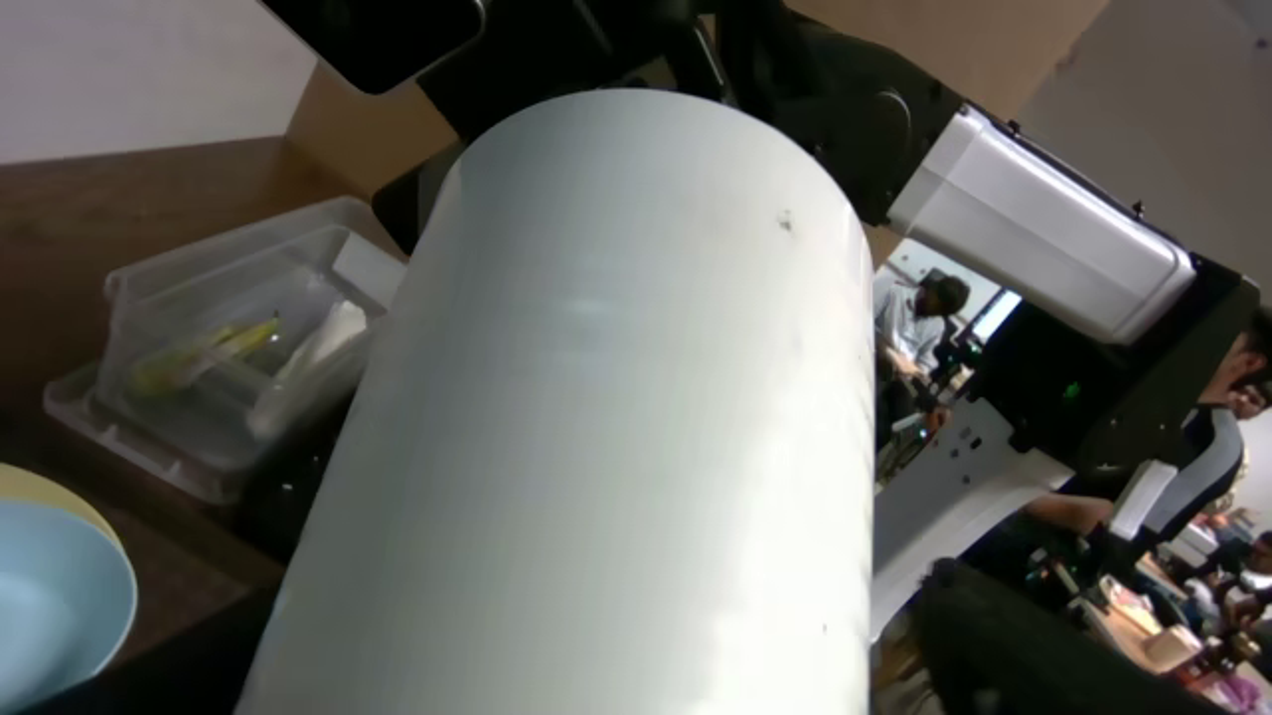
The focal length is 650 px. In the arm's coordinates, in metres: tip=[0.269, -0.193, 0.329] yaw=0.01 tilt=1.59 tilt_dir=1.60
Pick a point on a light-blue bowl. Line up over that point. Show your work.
Light-blue bowl: at (68, 582)
Where the gripper would land: (634, 586)
Gap right in the picture ≈ -0.149 m
Gap up in the picture ≈ 0.177 m
Picture right, in the arm's axes = (cos(yaw), sin(yaw)) = (cos(0.01), sin(0.01)) = (1.000, 0.010)
Picture up, in the arm's axes = (-sin(yaw), cos(yaw)) = (-0.010, 1.000)
Move = gap right × picture right + gap up × picture up = -0.149 × (1.000, 0.010) + 0.177 × (-0.010, 1.000) = (-0.151, 0.176) m
Target = tip + move = (0.269, -0.193) + (-0.151, 0.176) = (0.118, -0.017) m
Length of the move = √((-0.151)² + 0.176²) = 0.232 m
Lined up before the move (within 0.02 m)? 0.232 ≥ 0.02, so no
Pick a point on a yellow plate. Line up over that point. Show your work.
Yellow plate: at (24, 487)
Where the gripper would land: (634, 586)
Gap right in the picture ≈ -0.199 m
Gap up in the picture ≈ 0.208 m
Picture right, in the arm's axes = (cos(yaw), sin(yaw)) = (cos(0.01), sin(0.01)) = (1.000, 0.010)
Picture up, in the arm's axes = (-sin(yaw), cos(yaw)) = (-0.010, 1.000)
Move = gap right × picture right + gap up × picture up = -0.199 × (1.000, 0.010) + 0.208 × (-0.010, 1.000) = (-0.201, 0.206) m
Target = tip + move = (0.269, -0.193) + (-0.201, 0.206) = (0.068, 0.013) m
Length of the move = √((-0.201)² + 0.206²) = 0.288 m
Lined up before the move (within 0.02 m)? 0.288 ≥ 0.02, so no
